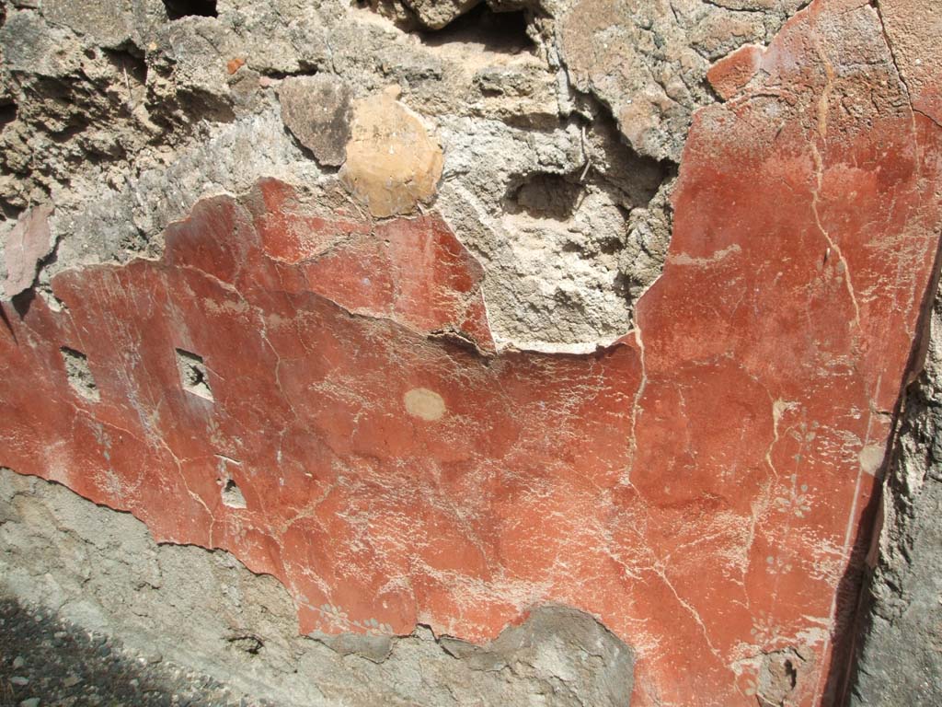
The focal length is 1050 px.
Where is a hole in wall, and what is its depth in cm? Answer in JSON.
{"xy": [545, 196], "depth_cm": 140.2}
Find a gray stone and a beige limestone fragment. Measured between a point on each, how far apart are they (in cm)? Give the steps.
Gray stone: at (317, 115), depth ~ 141.2 cm
Beige limestone fragment: at (390, 156), depth ~ 138.1 cm
Difference in the image plane ~ 11.7 cm
Depth difference = 141.2 - 138.1 = 3.1 cm
Distance = sqrt(difference in the image plane**2 + depth difference**2) = sqrt(11.7**2 + 3.1**2) = 12.1 cm
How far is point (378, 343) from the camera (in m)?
1.520
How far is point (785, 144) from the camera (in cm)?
121.8
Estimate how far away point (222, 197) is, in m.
1.516
